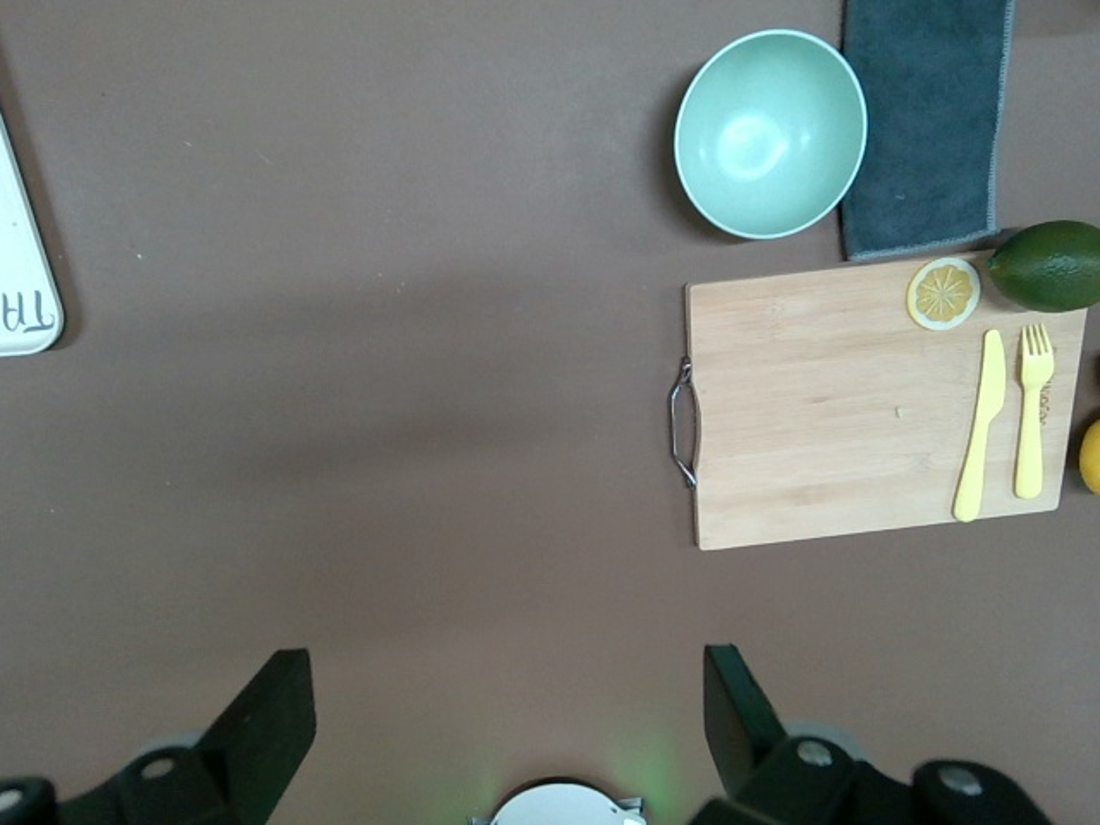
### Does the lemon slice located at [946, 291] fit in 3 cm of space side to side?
No.

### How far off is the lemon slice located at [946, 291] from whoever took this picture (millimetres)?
527 mm or so.

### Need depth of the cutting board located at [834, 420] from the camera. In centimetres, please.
Somewhere near 56.0 cm.

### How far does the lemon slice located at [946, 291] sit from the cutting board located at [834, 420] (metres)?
My estimate is 0.133 m.

